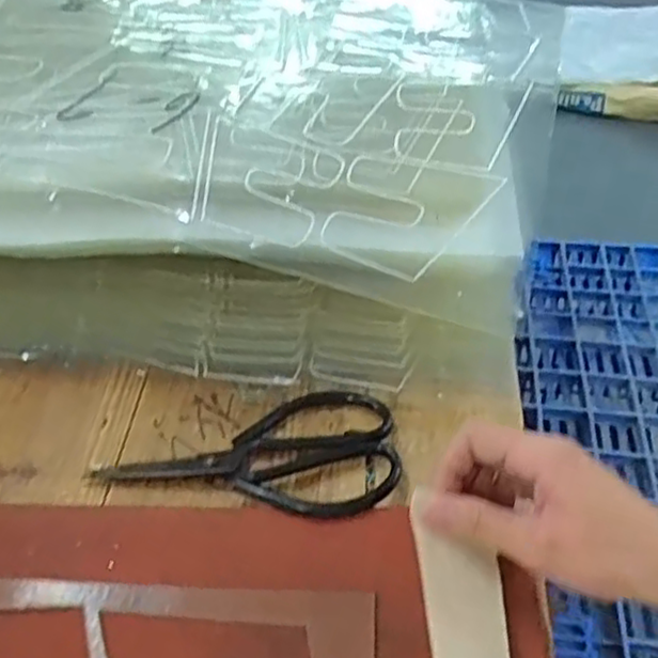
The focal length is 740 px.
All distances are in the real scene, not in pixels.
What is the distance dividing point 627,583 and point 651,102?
1.845 m

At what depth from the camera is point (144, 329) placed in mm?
536

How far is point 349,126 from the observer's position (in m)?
0.520

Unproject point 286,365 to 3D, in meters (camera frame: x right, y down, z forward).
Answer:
(-0.029, 0.026, 0.517)

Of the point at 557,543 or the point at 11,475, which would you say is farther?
the point at 11,475

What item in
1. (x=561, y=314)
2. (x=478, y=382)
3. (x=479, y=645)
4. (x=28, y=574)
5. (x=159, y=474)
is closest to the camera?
(x=479, y=645)

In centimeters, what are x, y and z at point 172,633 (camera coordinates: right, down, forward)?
(-8.0, 15.5, 37.7)

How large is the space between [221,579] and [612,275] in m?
0.774

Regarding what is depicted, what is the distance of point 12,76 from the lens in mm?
563

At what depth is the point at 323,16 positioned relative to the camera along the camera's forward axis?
61.8 cm

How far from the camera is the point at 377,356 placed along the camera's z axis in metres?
0.521

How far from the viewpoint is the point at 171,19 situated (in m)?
0.642

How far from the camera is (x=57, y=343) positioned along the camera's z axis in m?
0.526

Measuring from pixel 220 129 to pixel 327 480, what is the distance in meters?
0.247

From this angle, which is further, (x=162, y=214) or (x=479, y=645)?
(x=162, y=214)

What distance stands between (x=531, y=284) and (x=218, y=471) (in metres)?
0.642

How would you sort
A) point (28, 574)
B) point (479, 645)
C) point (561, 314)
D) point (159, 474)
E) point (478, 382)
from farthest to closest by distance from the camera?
point (561, 314) > point (478, 382) > point (159, 474) > point (28, 574) > point (479, 645)

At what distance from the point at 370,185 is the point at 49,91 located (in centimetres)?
25.5

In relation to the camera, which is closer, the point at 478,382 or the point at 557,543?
the point at 557,543

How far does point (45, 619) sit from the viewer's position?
1.254 ft

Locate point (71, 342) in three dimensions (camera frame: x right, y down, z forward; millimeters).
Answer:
(-184, 10, 528)

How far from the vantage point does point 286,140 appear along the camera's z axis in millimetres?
507

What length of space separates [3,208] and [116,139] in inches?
3.48
